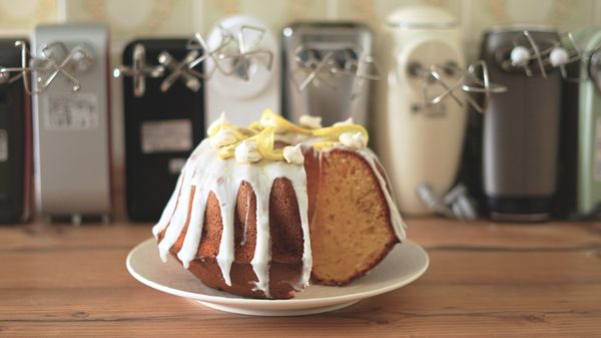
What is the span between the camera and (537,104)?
1.23m

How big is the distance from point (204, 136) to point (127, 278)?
1.09 feet

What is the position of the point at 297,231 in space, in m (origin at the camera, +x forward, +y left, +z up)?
(0.78, 0.00, -0.06)

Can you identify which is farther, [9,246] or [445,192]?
[445,192]

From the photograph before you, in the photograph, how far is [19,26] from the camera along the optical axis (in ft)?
4.66

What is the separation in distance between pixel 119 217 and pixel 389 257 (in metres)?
0.51

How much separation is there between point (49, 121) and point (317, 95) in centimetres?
39

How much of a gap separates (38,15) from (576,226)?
0.95 m

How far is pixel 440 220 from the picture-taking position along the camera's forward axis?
1275mm

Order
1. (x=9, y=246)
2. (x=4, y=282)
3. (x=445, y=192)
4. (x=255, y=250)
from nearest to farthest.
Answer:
(x=255, y=250) → (x=4, y=282) → (x=9, y=246) → (x=445, y=192)

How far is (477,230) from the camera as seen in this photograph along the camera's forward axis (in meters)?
1.21

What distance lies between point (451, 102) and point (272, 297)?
59cm

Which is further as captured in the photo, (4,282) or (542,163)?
(542,163)

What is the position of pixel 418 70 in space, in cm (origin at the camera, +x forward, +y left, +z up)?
(123, -17, 15)

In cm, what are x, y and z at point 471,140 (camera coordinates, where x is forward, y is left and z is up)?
(136, -28, 5)

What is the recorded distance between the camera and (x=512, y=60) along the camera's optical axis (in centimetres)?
119

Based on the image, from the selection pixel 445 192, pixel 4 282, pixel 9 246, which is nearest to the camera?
pixel 4 282

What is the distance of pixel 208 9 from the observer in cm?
141

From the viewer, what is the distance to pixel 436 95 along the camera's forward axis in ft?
4.06

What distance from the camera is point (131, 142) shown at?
1.21 metres

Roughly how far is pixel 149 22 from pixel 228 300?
2.56 feet

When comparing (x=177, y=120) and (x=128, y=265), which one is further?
(x=177, y=120)

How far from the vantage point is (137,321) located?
31.3 inches
